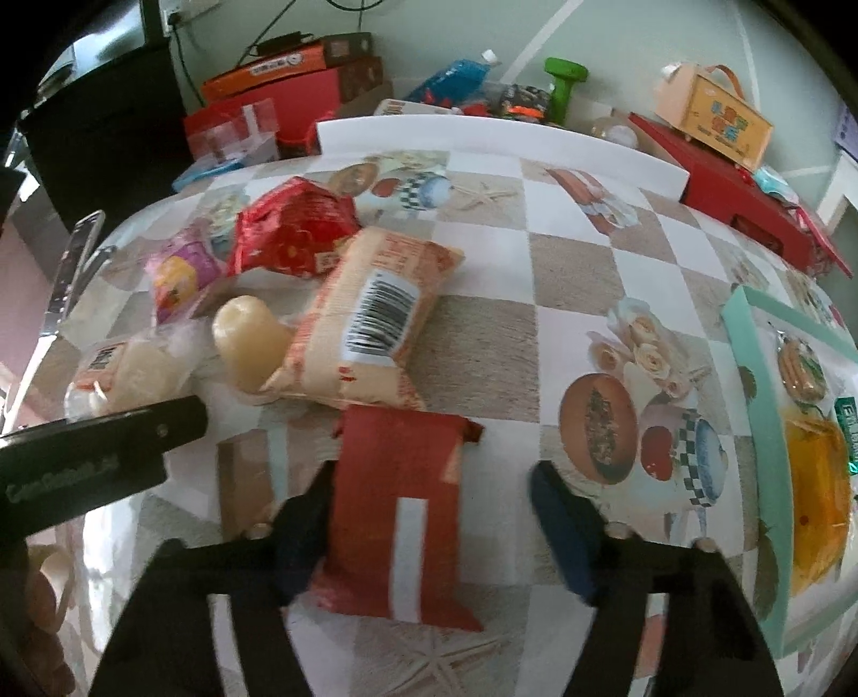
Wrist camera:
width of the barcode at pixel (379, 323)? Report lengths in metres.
The barcode at pixel (379, 323): about 0.019 metres.
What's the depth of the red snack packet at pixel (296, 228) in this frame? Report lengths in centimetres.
The depth is 14.5 centimetres.
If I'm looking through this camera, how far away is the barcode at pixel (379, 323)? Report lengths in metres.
Maybe 0.113 metres.
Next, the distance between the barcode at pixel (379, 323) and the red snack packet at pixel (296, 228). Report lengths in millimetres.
Just about 83 millimetres.
